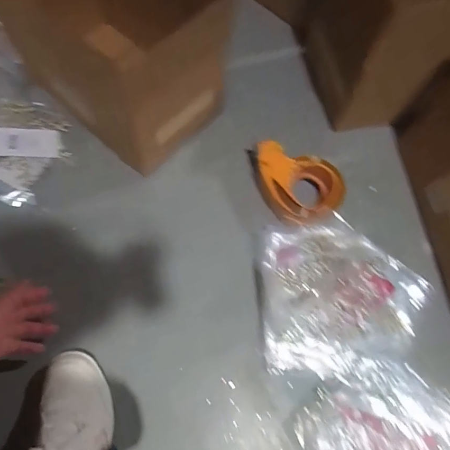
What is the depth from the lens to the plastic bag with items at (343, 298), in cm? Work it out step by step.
Opposite edges: (257, 292), (430, 292)
Real size across the line of sight ≈ 25.9 cm
Apparent size = 430 − 257 = 173 px
Focal length ≈ 370 px
Depth = focal length × real size ÷ apparent size = 370 × 25.9 ÷ 173 = 55.4 cm
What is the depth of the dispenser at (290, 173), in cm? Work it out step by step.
Opposite edges: (255, 182), (344, 182)
Real size across the line of sight ≈ 14.5 cm
Apparent size = 344 − 255 = 89 px
Depth = focal length × real size ÷ apparent size = 370 × 14.5 ÷ 89 = 60.3 cm
